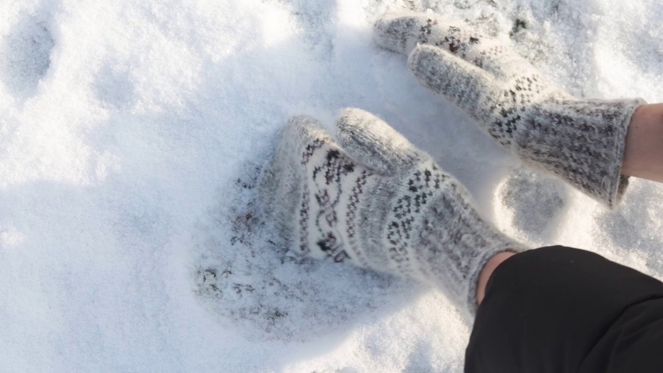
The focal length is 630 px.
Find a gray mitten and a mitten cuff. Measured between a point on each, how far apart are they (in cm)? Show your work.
Gray mitten: pixel (376, 204), depth ≈ 54.3 cm
Mitten cuff: pixel (579, 143), depth ≈ 51.3 cm
Offset across the image ≈ 17.2 cm
Depth offset = 54.3 - 51.3 = 3.0 cm
Total distance = sqrt(offset across the image^2 + depth offset^2) = sqrt(17.2^2 + 3.0^2) = 17.5 cm
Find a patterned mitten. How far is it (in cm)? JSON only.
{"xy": [516, 101], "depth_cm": 54.4}
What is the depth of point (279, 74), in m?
0.58
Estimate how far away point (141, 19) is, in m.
0.57
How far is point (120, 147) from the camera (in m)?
0.56
